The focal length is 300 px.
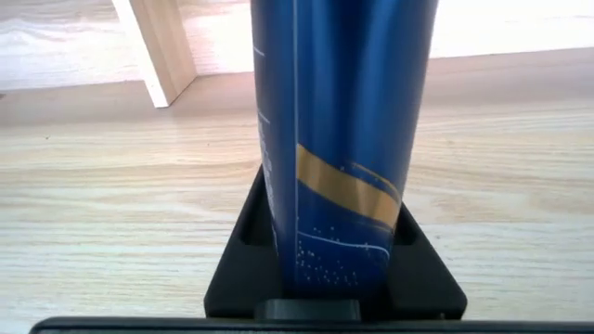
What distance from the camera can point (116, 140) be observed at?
296 mm

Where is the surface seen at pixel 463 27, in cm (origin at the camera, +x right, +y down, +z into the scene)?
(18.8, -15.6, 33.6)

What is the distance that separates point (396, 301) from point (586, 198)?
7.22 inches

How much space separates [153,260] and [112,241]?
37mm

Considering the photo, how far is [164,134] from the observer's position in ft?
0.960

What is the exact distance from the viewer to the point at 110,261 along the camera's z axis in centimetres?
17.6

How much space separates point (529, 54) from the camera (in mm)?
340

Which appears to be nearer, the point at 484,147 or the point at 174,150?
the point at 484,147

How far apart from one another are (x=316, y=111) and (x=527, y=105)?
11.47 inches

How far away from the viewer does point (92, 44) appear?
0.411 m

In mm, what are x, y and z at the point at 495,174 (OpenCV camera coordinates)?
(131, 5, 198)

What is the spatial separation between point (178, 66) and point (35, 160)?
0.173 metres

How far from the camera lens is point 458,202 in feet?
0.599

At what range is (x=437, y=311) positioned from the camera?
64 millimetres

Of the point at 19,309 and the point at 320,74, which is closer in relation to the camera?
the point at 320,74

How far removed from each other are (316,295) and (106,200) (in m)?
0.210

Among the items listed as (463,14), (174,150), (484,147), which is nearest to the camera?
(484,147)

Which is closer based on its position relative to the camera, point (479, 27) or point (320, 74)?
point (320, 74)

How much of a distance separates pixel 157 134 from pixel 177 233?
145 millimetres

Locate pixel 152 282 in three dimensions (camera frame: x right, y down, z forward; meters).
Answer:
(-0.076, 0.062, 0.162)

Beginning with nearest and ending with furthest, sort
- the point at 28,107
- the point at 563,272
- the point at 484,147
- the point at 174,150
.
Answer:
the point at 563,272, the point at 484,147, the point at 174,150, the point at 28,107

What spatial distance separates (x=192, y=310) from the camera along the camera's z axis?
14.7 cm

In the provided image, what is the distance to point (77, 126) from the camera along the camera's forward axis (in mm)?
334
